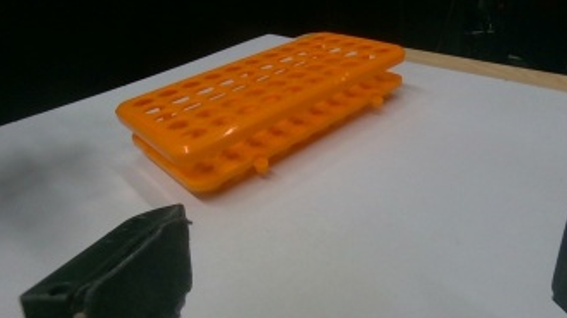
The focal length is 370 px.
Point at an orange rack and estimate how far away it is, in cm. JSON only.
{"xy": [227, 117], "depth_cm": 27.3}
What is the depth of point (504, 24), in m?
1.82
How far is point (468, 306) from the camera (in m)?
0.19
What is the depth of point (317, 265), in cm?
21.6
